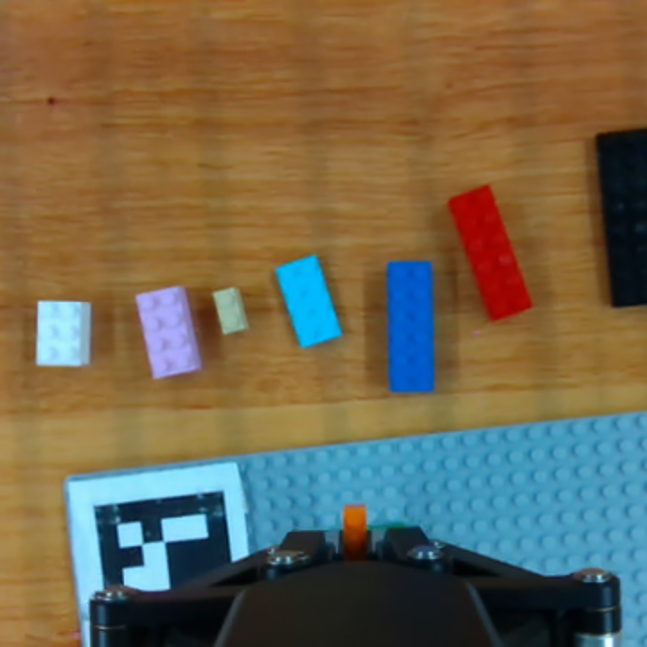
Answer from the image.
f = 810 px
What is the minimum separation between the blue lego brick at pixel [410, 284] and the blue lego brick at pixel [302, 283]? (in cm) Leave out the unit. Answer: 1.8
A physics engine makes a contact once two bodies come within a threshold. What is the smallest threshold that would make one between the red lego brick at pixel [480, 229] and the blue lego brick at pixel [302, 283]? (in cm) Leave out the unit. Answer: 5.2
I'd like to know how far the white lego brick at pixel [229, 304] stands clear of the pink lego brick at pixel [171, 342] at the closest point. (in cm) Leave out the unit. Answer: 1.1
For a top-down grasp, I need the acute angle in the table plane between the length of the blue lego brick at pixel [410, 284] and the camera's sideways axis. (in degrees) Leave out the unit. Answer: 90
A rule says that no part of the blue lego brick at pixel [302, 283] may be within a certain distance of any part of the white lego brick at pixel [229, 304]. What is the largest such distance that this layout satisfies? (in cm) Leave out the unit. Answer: 1.4
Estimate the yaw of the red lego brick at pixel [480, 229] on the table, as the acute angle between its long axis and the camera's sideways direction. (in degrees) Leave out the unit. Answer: 71
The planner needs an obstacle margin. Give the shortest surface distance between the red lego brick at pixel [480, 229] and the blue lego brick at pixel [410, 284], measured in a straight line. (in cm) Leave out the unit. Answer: 1.3
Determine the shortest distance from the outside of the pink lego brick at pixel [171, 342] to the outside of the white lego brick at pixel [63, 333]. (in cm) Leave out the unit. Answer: 2.1
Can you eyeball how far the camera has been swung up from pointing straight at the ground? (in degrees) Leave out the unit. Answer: 6
